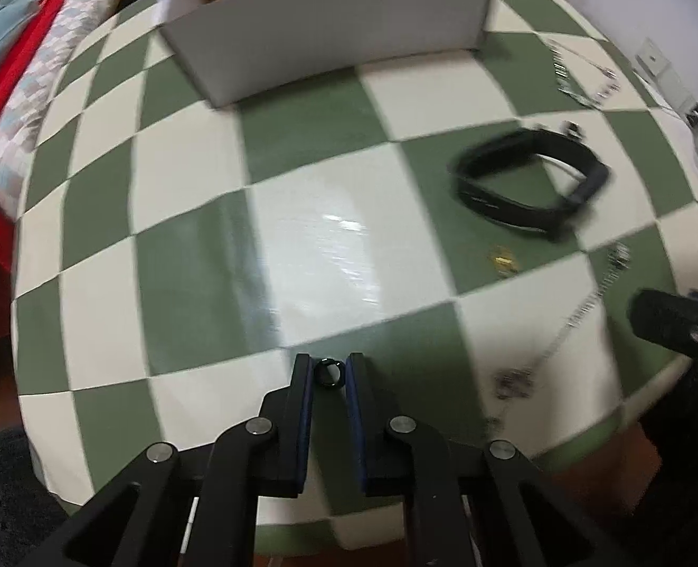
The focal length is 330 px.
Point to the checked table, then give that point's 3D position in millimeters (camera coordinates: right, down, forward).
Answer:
[313, 235], at (-16, -21, 143)

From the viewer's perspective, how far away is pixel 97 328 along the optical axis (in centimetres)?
14.5

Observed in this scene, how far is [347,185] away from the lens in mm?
146

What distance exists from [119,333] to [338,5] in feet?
0.679

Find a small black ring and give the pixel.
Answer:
(327, 372)

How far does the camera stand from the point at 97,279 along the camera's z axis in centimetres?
15.1

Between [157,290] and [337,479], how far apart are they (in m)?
0.127

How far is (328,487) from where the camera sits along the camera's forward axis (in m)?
0.122

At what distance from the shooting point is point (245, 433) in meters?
0.071

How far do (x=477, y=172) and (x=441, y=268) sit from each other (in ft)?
0.166

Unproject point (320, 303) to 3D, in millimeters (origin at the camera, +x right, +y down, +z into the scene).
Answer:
(-12, 9, 137)

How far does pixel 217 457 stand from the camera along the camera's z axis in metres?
0.061

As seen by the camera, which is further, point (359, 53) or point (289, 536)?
point (359, 53)

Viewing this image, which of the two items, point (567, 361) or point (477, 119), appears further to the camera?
point (477, 119)

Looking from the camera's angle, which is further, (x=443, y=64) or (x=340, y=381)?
(x=443, y=64)

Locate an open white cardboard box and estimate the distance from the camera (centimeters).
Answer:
[324,25], 12.6 centimeters

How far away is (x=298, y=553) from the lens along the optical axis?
116 mm

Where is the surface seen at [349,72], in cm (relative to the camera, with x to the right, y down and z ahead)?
(0.2, -12.3, 16.0)

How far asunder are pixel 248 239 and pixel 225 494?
0.116 meters

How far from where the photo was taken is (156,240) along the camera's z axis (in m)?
0.151
